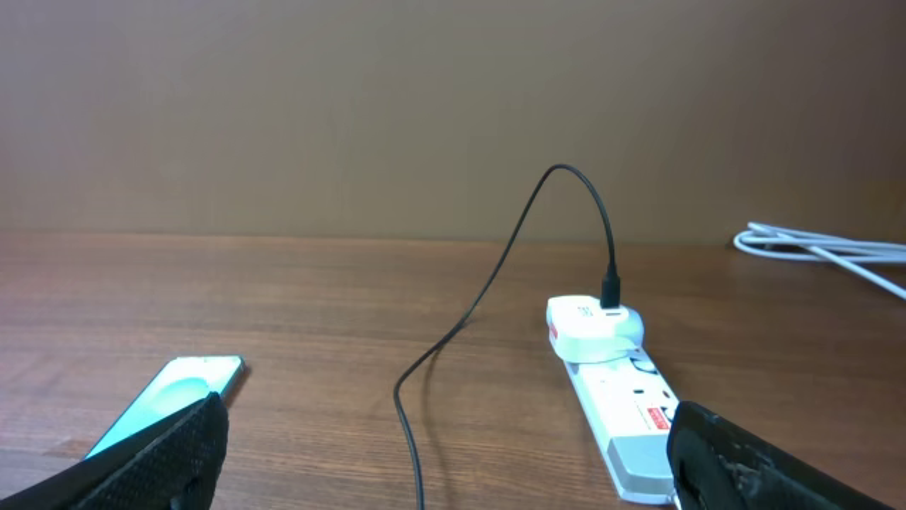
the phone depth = 37.8 cm.
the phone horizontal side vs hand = Left.
